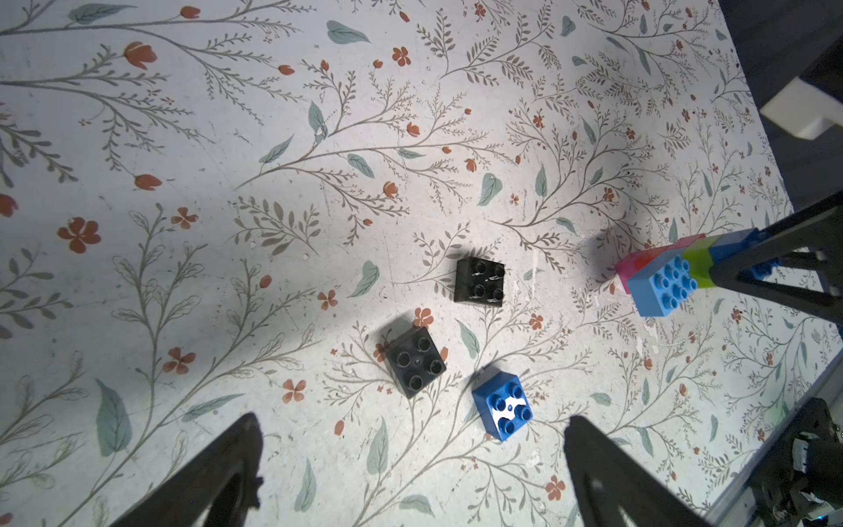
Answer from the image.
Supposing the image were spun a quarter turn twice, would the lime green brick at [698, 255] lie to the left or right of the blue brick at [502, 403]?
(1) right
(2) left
2
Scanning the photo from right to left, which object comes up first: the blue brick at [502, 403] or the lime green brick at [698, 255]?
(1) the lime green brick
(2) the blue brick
1
